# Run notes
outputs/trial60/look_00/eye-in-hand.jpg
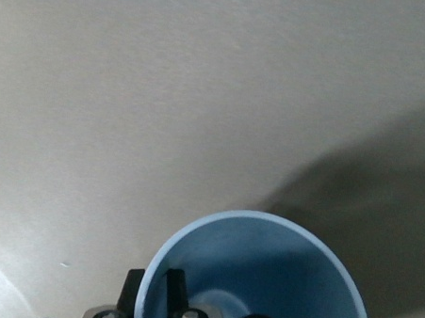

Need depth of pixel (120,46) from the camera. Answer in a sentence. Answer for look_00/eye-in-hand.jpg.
I'd say 181 millimetres.

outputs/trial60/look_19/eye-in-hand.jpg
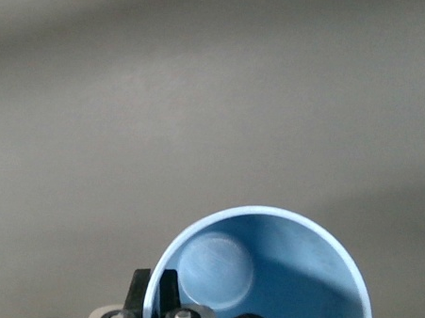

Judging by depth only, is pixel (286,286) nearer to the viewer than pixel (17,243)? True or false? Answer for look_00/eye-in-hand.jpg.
true

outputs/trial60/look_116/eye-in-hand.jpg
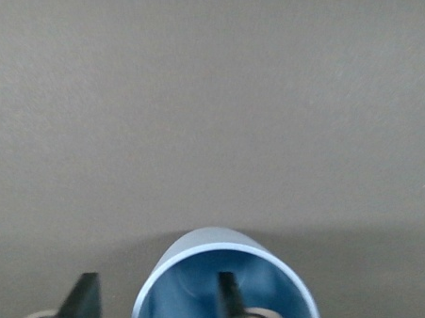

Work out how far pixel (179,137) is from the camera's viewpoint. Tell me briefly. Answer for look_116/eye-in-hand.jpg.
Somewhere near 256 millimetres.

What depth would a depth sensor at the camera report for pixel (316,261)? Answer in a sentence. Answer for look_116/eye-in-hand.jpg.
I'd say 262 millimetres.

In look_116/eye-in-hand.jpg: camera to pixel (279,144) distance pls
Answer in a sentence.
I'd say 261 millimetres.

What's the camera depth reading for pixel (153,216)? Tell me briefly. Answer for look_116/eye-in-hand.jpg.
254 millimetres or so.

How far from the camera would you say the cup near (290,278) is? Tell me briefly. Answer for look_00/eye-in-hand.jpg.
Roughly 166 millimetres from the viewpoint.

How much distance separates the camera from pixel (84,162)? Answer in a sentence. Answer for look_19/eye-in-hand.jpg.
The camera is 576 millimetres from pixel (84,162).

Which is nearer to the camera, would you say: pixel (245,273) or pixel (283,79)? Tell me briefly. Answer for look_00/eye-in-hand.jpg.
pixel (283,79)

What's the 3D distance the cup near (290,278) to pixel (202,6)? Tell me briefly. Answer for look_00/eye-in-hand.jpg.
About 124 millimetres apart.

